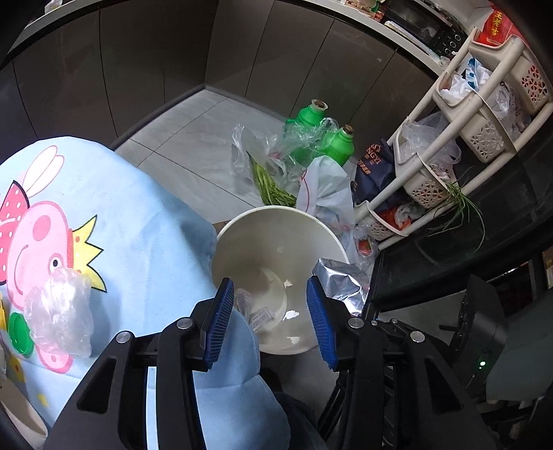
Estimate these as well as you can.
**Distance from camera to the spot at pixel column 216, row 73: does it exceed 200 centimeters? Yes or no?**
no

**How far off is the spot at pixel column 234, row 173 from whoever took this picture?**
approx. 91.0 centimeters

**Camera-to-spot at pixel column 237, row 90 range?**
approx. 108.7 centimeters

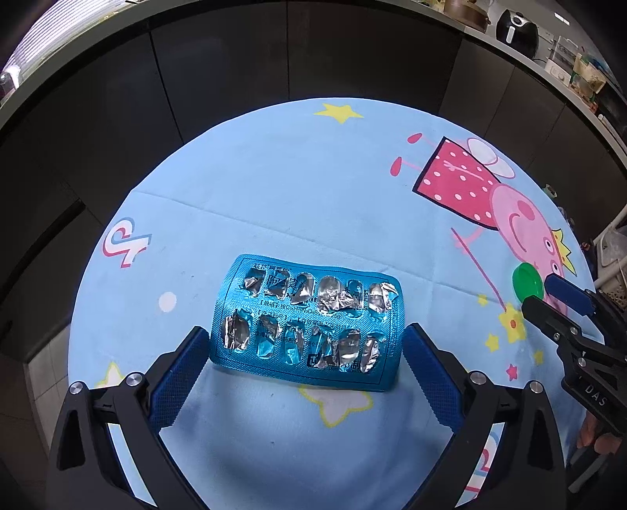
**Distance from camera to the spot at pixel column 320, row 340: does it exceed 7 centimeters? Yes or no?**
yes

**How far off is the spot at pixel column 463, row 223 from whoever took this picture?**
approx. 16.5 centimeters

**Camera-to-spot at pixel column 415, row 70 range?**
approx. 73.1 centimeters

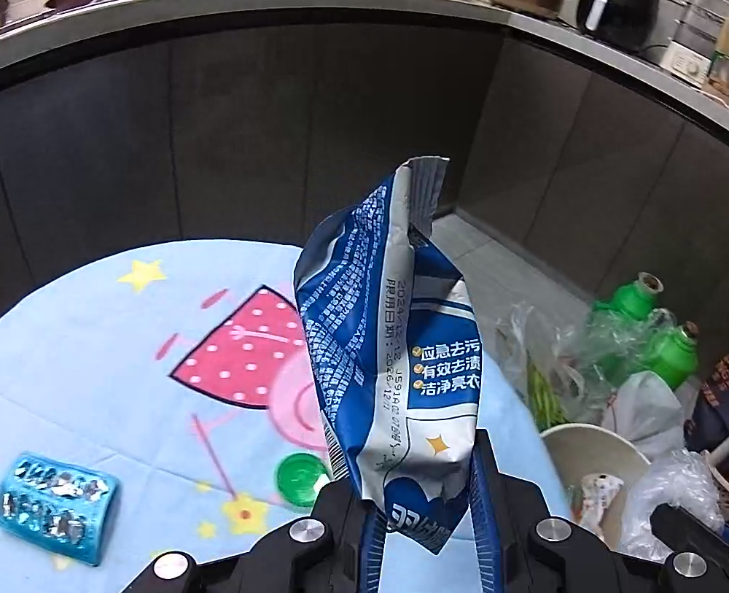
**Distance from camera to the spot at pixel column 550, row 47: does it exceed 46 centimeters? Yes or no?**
yes

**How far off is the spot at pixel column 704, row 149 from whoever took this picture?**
approx. 89.3 centimeters

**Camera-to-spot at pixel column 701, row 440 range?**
approx. 76.9 centimeters

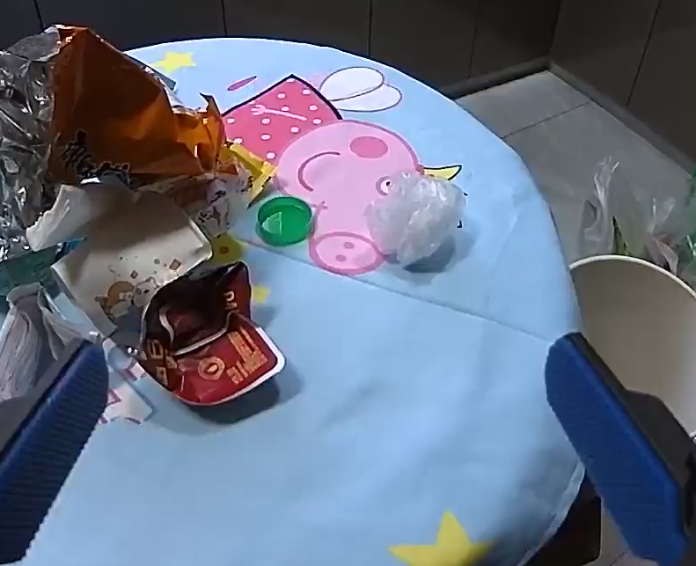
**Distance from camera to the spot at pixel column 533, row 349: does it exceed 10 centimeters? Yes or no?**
yes

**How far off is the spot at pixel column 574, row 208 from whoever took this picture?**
approx. 120.3 centimeters

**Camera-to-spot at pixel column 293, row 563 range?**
approx. 23.5 centimeters

